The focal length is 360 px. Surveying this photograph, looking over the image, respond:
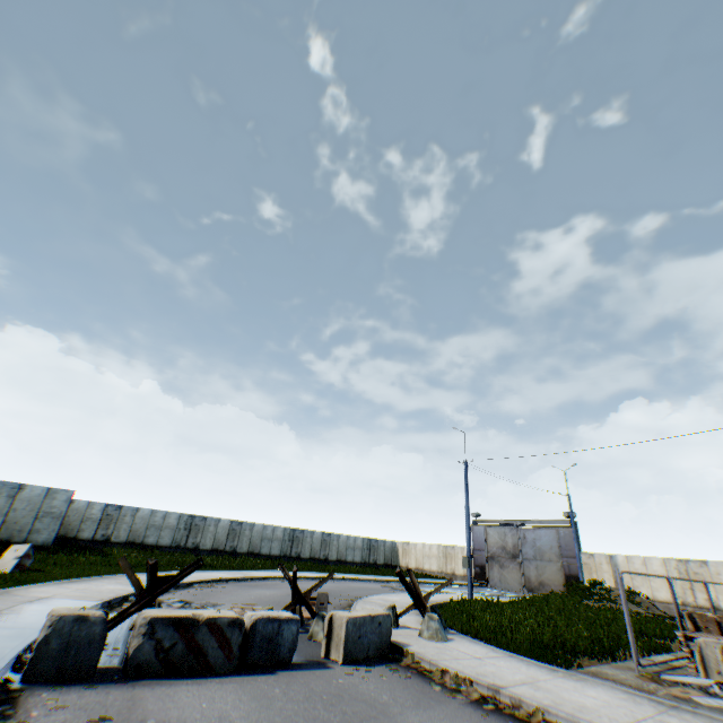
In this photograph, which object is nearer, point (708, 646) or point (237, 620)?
point (237, 620)

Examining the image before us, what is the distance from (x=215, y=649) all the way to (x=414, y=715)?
3629mm

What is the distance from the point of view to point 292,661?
298 inches

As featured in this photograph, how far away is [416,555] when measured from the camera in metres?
45.0

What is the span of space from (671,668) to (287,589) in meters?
15.7

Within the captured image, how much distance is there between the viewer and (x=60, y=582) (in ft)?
41.4

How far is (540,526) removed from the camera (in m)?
34.9

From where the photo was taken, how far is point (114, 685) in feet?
18.3

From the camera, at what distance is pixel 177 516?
33938 millimetres

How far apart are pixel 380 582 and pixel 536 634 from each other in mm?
20493

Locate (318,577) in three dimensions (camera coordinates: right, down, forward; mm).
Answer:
(-3124, 15541, 25969)

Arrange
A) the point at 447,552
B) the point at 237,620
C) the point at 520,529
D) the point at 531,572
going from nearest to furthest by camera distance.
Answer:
the point at 237,620 < the point at 531,572 < the point at 520,529 < the point at 447,552

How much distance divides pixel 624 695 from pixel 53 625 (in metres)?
10.3

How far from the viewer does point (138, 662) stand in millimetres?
6016

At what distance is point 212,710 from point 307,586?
1766 cm

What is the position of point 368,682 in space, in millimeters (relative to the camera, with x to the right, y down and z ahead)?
(139, 6067, 6824)

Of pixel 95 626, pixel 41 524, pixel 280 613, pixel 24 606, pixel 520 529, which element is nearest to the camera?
pixel 95 626

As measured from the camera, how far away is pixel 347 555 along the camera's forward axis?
142ft

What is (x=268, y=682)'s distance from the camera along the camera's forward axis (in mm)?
6312

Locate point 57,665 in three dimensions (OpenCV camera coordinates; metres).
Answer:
(-4.67, 4.67, 5.55)

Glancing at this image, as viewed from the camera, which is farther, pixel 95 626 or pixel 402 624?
pixel 402 624

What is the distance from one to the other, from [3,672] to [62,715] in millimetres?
1771

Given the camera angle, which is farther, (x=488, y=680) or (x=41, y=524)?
(x=41, y=524)
